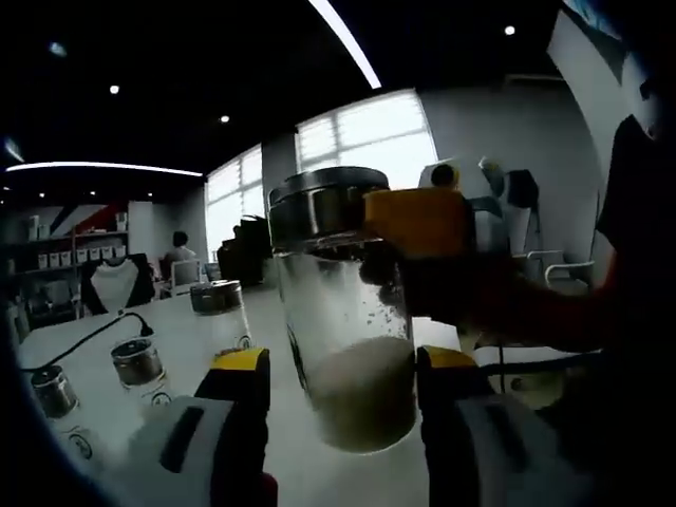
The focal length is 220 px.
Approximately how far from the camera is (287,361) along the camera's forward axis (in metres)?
0.262

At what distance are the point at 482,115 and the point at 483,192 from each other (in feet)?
8.407

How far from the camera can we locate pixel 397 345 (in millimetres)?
82

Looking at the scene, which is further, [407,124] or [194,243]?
[194,243]

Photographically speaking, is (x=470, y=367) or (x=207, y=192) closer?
(x=470, y=367)

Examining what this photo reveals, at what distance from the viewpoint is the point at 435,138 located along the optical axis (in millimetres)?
2019

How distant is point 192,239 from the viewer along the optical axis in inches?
152.78

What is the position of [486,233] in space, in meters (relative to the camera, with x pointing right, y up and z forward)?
(0.066, 0.009, 0.088)

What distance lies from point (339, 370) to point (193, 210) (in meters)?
5.001

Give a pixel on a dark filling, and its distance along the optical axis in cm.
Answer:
(219,308), 16.8 cm

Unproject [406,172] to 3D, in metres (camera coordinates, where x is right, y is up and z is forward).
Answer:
(0.665, 0.875, 2.264)

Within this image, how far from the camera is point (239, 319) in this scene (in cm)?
18.2

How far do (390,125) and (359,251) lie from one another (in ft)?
8.876

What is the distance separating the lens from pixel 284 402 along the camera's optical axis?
6.77 inches

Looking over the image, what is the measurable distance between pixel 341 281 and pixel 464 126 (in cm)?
259.1

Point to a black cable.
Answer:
(79,340)

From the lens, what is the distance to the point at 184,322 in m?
0.448

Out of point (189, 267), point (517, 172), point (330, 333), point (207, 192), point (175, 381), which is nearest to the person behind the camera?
point (330, 333)

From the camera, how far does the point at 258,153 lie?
3.082m
